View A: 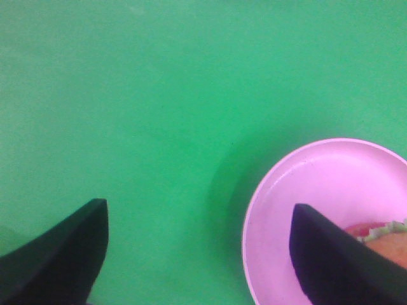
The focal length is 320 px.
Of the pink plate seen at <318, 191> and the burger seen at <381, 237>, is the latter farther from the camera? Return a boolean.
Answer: False
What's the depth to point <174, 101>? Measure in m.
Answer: 0.324
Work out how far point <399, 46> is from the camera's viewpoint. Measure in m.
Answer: 0.385
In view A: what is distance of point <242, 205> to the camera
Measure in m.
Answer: 0.311
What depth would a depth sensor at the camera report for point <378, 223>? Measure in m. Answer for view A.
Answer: 0.314
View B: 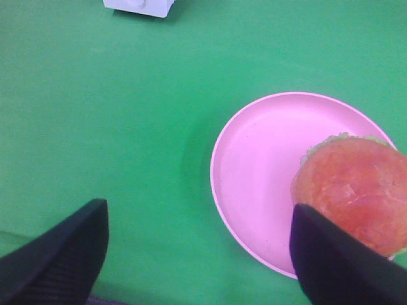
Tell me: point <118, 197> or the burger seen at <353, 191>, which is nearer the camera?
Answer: burger seen at <353, 191>
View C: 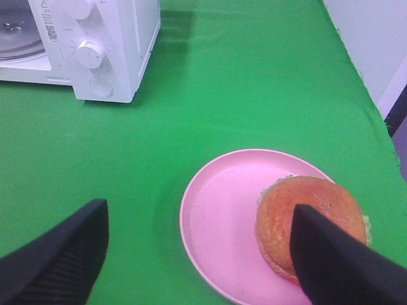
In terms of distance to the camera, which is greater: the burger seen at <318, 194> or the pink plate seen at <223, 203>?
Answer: pink plate
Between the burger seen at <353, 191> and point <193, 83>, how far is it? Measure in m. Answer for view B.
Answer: 0.236
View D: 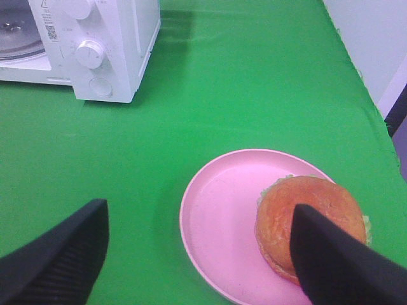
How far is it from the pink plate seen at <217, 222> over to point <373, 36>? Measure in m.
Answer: 0.471
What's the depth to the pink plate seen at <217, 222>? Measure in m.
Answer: 0.383
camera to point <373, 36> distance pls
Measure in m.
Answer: 0.598
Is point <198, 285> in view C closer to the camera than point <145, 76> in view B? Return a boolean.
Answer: True
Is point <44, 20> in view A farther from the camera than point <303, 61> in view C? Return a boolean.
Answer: False
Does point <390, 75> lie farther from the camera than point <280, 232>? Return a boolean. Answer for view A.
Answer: True
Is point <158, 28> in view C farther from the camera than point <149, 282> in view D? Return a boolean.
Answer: True
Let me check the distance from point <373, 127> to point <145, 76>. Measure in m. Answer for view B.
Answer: 0.279
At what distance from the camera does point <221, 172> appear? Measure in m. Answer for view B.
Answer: 0.345
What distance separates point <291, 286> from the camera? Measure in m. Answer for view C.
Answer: 0.335
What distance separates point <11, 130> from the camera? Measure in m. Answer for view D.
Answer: 0.493
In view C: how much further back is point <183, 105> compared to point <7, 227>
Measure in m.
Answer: 0.168
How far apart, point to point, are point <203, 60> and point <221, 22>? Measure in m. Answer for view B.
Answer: 0.076
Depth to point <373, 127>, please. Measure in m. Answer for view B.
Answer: 0.358
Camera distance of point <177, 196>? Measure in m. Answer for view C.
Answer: 0.416
